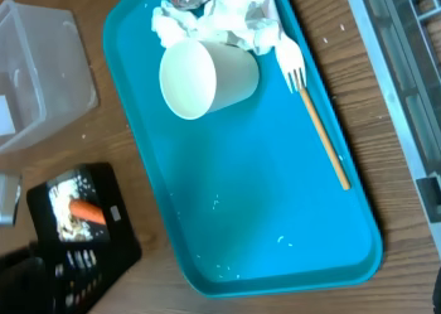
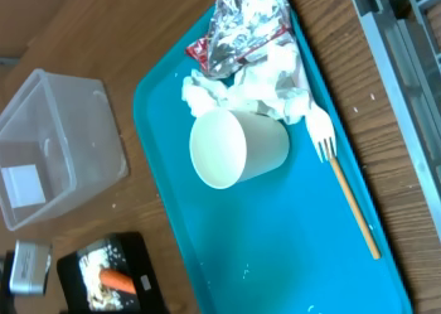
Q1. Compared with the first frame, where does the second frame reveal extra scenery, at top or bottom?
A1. Top.

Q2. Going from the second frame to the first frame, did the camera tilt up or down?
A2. Down.

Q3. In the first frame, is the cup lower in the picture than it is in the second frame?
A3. No.

